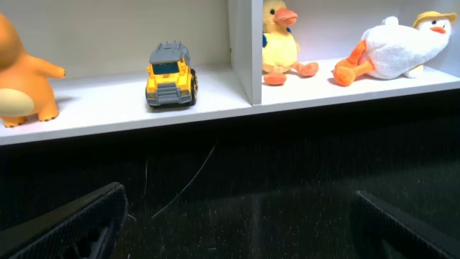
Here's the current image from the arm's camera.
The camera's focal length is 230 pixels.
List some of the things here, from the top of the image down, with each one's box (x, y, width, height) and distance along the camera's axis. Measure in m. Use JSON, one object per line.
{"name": "yellow duck plush toy", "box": [262, 0, 56, 86], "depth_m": 0.350}
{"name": "white duck plush toy", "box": [334, 12, 123, 74], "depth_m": 0.312}
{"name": "orange dinosaur toy", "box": [0, 14, 65, 113], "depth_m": 0.272}
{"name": "yellow toy truck", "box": [146, 41, 52, 67], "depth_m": 0.293}

